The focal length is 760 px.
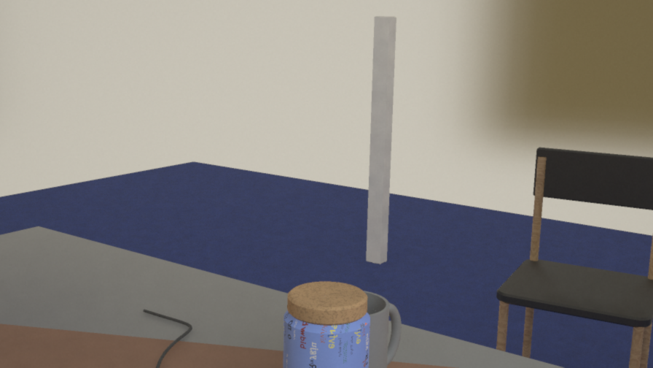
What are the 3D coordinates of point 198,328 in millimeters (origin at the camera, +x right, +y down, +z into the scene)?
(-150, 169, 886)

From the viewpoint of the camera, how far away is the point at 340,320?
0.595 meters

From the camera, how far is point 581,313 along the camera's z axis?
2.171m

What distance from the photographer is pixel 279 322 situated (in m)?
0.909

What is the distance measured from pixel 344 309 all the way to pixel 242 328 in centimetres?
32.3

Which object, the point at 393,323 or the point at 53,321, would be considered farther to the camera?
the point at 53,321

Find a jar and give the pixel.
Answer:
[326, 326]

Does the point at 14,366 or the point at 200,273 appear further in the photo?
the point at 200,273

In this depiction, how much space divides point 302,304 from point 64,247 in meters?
0.713

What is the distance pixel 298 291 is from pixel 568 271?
6.745ft

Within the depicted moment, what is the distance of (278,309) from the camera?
37.46 inches

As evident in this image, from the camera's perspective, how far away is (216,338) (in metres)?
0.858

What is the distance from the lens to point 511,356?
82.8cm

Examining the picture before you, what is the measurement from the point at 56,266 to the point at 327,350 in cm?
64.0

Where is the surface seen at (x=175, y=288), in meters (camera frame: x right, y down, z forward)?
(-0.204, 0.140, 1.019)

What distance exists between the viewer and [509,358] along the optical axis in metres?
0.824

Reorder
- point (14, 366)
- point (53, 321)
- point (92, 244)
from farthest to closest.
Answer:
point (92, 244) > point (53, 321) > point (14, 366)

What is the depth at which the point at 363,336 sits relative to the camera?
0.609m
